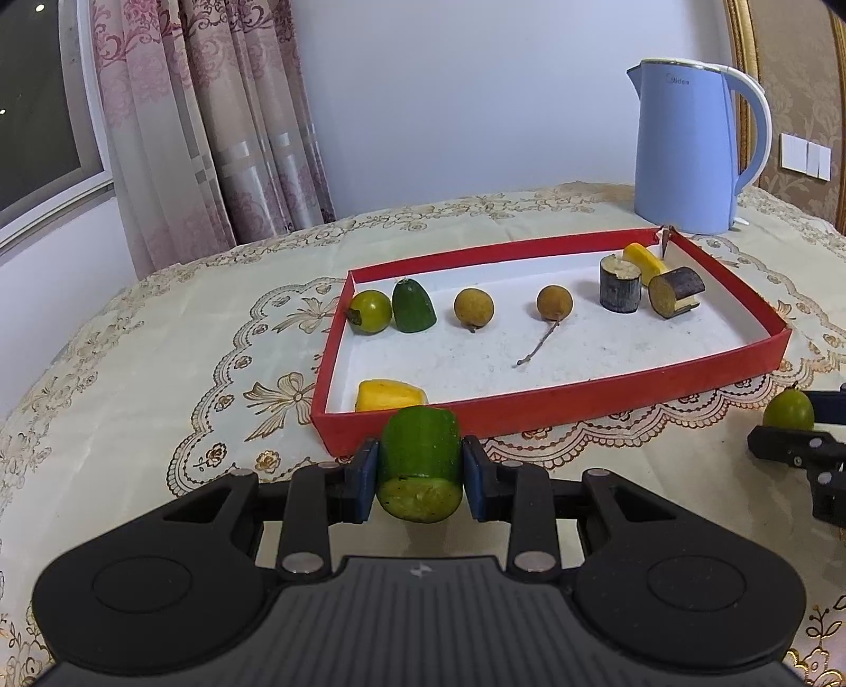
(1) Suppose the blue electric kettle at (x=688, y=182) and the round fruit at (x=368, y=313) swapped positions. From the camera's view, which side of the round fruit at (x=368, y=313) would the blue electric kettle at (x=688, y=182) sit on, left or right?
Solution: Left.
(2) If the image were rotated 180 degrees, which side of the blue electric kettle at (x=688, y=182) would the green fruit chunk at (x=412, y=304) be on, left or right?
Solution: Right.
